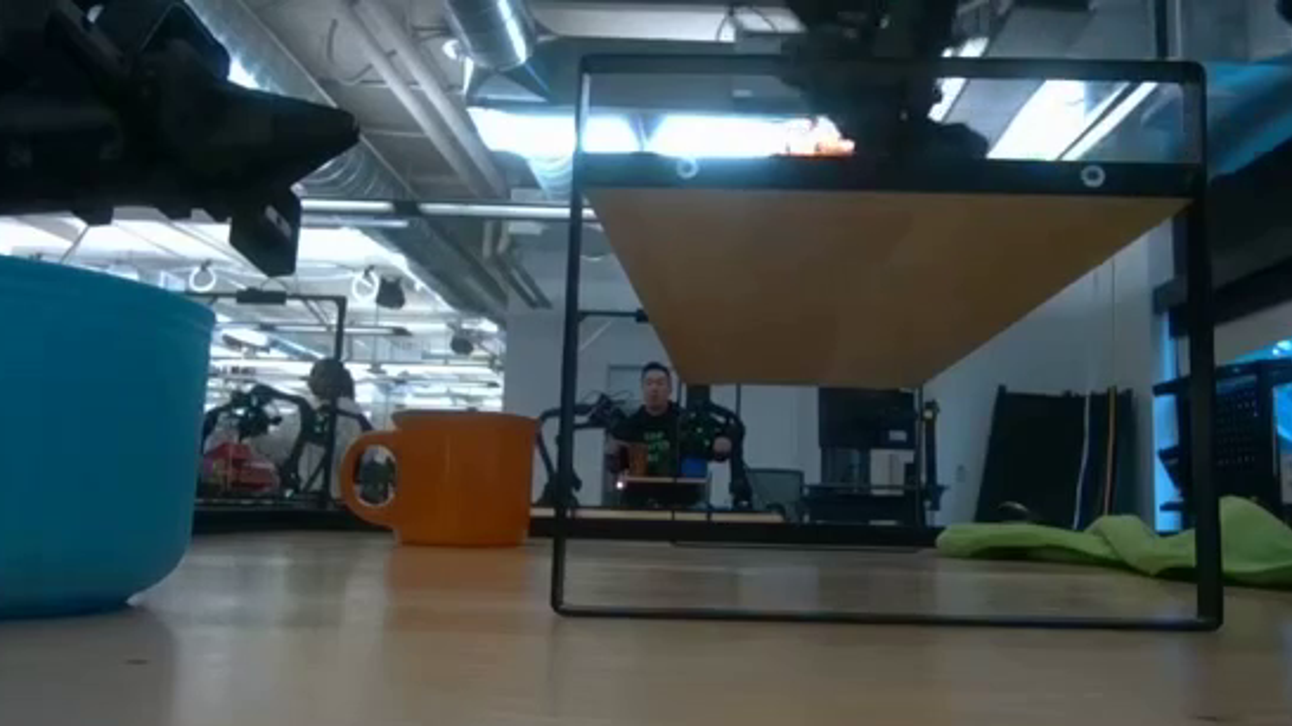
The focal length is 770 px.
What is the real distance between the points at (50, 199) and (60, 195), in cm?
0.8
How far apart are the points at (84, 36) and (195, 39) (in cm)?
10.0
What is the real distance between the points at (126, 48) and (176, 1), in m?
0.045
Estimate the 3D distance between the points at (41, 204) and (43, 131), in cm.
4.3
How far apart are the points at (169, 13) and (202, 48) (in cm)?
2.5
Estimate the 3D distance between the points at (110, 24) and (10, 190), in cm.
9.4
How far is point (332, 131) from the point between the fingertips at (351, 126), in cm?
1.2
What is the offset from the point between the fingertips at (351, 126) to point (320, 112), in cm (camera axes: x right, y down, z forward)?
-1.1, -0.4, -0.8
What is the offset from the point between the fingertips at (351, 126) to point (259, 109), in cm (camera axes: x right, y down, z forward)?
-3.8, -0.2, -1.5
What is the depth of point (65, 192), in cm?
37.7
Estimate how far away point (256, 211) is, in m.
0.406
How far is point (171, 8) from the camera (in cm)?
39.3
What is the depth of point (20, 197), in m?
0.377
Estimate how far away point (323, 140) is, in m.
0.385
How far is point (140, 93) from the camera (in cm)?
35.0
